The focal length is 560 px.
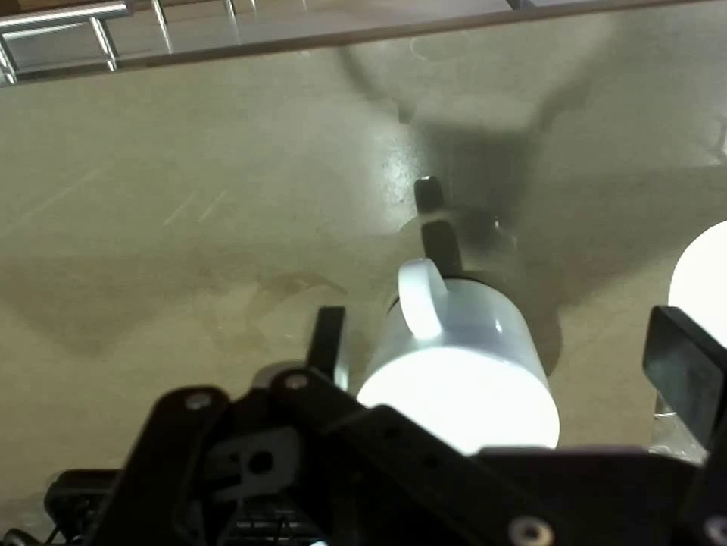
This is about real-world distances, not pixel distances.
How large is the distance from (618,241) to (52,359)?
1.095ft

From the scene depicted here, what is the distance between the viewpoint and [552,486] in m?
0.086

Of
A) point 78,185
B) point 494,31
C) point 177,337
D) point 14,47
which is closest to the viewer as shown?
point 494,31

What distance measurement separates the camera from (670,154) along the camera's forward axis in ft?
0.778

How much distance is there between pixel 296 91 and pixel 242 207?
0.066m

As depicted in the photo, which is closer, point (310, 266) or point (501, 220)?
point (501, 220)

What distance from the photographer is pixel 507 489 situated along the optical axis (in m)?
0.075

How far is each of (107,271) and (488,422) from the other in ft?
0.717

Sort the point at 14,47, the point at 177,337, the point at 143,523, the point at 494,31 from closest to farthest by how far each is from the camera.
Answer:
the point at 143,523, the point at 494,31, the point at 177,337, the point at 14,47

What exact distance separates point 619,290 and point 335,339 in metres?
0.195

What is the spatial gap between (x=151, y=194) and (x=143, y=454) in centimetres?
21.3

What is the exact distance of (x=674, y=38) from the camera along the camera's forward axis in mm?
215

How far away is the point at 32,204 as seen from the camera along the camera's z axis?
0.297 metres

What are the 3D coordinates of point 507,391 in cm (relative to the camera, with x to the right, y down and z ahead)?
(5.9, 4.9, 22.6)

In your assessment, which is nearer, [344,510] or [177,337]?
[344,510]

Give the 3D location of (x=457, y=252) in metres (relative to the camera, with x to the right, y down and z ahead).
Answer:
(0.047, -0.010, 0.277)

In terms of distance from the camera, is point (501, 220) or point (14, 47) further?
point (14, 47)

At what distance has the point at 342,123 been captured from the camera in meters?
0.252

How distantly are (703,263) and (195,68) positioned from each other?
25.4cm

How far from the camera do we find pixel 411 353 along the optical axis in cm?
22.6

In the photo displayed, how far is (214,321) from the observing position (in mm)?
321

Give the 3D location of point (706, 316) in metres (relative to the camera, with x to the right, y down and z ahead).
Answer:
(0.176, 0.022, 0.276)

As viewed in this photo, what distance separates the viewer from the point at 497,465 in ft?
0.290
